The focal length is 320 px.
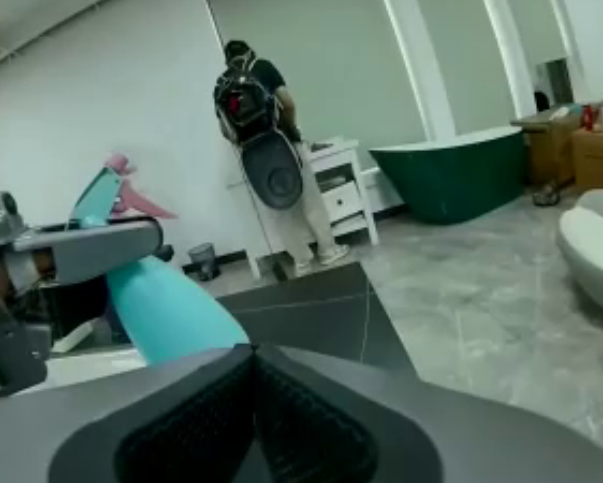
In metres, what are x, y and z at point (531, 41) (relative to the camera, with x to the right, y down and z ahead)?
(2.379, -1.864, 2.576)

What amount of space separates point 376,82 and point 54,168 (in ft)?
10.35

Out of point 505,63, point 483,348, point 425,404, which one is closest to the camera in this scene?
point 425,404

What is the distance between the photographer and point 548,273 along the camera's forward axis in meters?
1.51

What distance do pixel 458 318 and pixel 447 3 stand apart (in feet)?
8.98

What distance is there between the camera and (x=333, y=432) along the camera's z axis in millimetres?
87

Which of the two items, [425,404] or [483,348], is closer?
[425,404]

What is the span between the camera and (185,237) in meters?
2.85

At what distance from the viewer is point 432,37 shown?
2.51 meters

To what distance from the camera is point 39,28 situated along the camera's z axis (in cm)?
199.1

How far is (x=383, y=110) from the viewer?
271.4 centimetres

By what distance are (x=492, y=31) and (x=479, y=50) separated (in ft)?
0.86

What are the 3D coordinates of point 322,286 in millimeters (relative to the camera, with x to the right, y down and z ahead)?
(33, 70, 509)

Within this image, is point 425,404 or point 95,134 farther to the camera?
point 95,134

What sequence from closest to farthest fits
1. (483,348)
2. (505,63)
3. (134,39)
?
1. (483,348)
2. (134,39)
3. (505,63)

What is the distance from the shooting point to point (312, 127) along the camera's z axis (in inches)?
106.72

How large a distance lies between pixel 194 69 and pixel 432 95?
210.5cm

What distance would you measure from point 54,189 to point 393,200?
3.23 metres

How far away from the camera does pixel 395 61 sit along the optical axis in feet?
8.49

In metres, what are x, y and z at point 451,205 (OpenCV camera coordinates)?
(1.120, -0.246, 2.345)

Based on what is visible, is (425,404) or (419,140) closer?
(425,404)

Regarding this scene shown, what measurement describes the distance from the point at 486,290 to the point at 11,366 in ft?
5.98

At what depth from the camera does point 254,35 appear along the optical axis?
2426mm
